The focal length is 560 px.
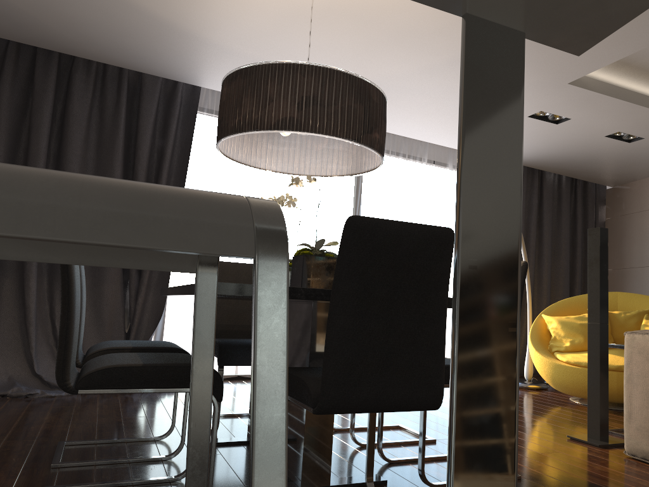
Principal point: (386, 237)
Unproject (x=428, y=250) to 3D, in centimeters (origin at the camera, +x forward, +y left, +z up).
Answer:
(169, -13, -4)

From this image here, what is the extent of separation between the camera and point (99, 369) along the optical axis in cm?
175

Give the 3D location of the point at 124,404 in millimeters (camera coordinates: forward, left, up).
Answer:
(3673, 1722, -1099)

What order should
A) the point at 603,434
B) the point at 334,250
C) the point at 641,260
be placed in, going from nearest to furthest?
1. the point at 603,434
2. the point at 334,250
3. the point at 641,260

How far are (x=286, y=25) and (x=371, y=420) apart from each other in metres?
2.62

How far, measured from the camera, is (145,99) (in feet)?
15.4

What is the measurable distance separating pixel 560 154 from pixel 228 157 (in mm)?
4329

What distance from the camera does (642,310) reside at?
203 inches

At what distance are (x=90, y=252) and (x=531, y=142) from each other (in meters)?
5.47

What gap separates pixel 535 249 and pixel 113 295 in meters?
4.66

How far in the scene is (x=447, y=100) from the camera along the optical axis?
4.75 m

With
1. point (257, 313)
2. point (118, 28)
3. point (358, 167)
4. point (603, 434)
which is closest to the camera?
point (257, 313)

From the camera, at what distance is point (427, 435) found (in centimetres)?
313

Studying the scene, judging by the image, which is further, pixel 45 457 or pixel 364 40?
pixel 364 40

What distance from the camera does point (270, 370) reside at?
0.47 meters

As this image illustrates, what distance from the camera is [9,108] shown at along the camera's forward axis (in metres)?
4.17

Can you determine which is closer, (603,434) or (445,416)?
(603,434)

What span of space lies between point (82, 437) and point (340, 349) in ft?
6.40

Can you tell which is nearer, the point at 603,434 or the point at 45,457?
the point at 45,457

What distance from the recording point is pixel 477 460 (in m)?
0.45

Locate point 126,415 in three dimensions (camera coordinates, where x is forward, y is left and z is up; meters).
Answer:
(3.34, 1.56, -1.06)

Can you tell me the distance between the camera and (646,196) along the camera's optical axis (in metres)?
6.89

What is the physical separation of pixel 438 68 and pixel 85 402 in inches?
133
